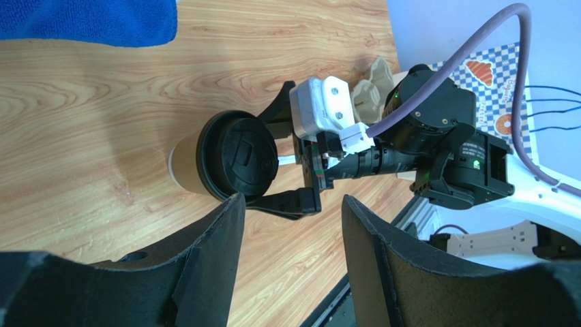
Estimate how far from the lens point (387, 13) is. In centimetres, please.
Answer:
80.2 cm
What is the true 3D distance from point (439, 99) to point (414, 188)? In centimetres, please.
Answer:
11.4 cm
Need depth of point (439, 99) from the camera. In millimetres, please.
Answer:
236 mm
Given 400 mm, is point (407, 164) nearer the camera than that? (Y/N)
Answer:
Y
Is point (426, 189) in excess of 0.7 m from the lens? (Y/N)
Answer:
N
